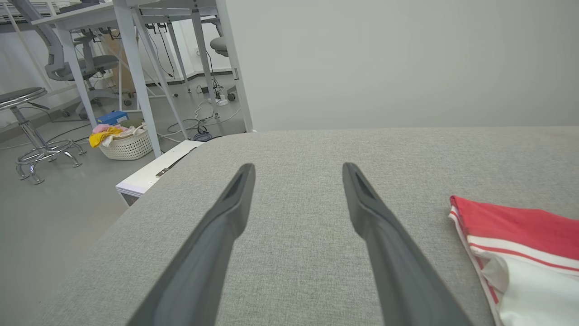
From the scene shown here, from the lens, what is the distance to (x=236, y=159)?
1.336 ft

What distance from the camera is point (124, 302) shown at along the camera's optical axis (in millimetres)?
210

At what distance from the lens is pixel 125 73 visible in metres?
2.133

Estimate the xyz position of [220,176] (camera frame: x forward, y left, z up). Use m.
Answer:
(0.364, 0.113, -0.034)

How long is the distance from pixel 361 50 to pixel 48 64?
2.761 metres

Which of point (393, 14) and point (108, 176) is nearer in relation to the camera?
point (393, 14)

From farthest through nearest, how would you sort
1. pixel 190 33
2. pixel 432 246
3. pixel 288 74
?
pixel 190 33
pixel 288 74
pixel 432 246

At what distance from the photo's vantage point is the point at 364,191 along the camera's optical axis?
0.281ft

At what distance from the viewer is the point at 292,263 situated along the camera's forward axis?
8.62 inches

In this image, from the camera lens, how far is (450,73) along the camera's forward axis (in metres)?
0.565

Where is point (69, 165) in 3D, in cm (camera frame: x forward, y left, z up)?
(138.7, 144.1, -6.9)

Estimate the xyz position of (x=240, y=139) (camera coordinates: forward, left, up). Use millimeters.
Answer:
(492, 107, 36)

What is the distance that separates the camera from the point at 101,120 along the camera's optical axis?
52.79 inches

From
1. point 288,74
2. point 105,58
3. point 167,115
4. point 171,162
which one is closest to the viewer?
point 288,74

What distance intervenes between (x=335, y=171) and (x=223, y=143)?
27.3cm

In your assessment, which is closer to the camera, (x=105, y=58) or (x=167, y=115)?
(x=167, y=115)

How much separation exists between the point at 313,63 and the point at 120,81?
2280 millimetres

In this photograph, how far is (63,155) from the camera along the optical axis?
1550mm

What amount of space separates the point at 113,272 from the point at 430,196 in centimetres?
37.8

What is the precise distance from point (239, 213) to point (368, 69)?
633 millimetres

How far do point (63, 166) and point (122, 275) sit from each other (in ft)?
5.668

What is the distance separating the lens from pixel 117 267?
24.5 cm

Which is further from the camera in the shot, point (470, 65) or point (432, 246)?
point (470, 65)
